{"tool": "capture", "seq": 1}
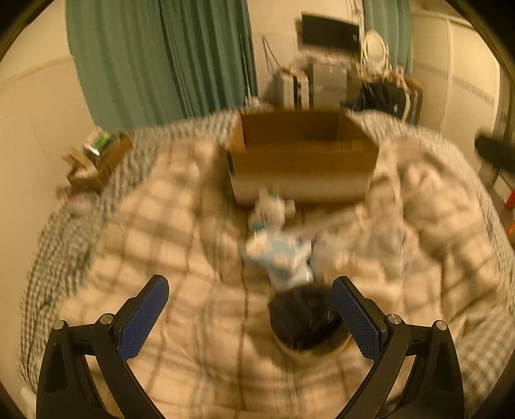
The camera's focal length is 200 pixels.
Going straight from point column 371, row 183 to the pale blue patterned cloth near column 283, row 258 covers 22.7 centimetres.
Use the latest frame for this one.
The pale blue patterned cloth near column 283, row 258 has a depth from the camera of 21.7 centimetres.
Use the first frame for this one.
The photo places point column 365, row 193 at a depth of 28.0 centimetres.
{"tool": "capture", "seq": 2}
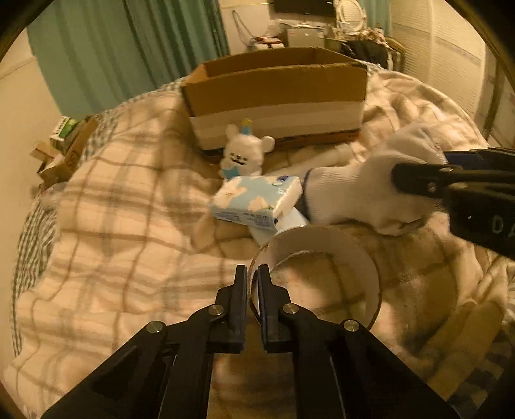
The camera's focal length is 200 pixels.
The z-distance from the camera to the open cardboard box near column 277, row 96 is 17.7 centimetres.
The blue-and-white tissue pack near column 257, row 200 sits 15.6 centimetres from the camera.
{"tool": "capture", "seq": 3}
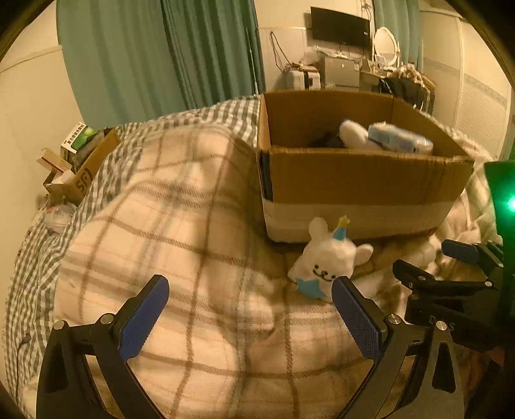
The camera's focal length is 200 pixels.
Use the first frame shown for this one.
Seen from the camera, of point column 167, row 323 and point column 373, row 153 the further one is point column 373, row 153.
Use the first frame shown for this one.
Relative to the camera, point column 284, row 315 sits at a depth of 14.8 centimetres.
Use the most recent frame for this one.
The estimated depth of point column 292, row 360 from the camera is 12.3 centimetres.
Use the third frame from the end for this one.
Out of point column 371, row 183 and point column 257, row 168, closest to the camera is point column 257, row 168.
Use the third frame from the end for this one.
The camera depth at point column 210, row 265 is 27.7 centimetres.
